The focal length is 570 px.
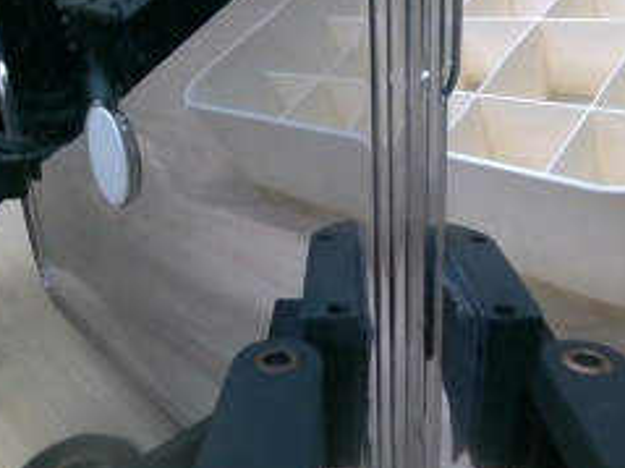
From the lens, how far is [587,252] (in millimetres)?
197

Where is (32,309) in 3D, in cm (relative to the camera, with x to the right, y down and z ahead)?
(-20.1, 5.5, 41.8)

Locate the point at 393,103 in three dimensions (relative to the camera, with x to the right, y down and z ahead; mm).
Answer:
(11, -17, 75)

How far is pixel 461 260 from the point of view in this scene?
9.0 centimetres

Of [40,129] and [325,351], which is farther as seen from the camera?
[40,129]

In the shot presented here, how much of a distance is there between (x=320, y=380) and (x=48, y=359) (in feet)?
1.151

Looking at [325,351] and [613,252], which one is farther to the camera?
[613,252]

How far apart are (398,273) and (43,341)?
0.365 m

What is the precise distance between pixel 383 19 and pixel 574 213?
13.6cm

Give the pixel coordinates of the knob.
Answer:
[116, 155]

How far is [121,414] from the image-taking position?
1.002 feet

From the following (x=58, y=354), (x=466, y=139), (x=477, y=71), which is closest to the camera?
(x=466, y=139)

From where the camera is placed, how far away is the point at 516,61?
11.19 inches

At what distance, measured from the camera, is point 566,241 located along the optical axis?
200 millimetres

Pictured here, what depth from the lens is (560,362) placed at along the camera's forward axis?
0.070 meters

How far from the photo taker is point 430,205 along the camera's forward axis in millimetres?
80

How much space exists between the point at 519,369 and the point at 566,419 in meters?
0.014

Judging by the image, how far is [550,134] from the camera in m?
0.256
